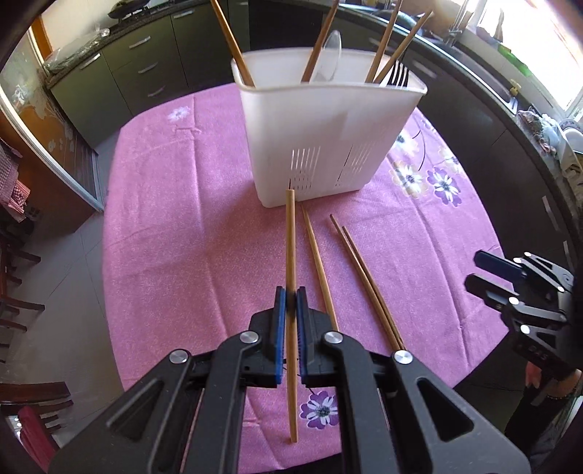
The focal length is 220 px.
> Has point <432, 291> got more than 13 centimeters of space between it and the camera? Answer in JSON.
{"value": true}
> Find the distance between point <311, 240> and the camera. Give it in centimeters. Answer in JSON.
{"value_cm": 24.0}
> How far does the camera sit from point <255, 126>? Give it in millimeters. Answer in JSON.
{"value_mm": 134}
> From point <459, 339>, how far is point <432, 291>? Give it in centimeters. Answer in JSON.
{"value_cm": 8.4}
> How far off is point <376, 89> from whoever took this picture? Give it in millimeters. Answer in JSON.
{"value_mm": 116}
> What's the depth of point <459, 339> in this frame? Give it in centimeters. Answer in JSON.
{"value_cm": 20.6}
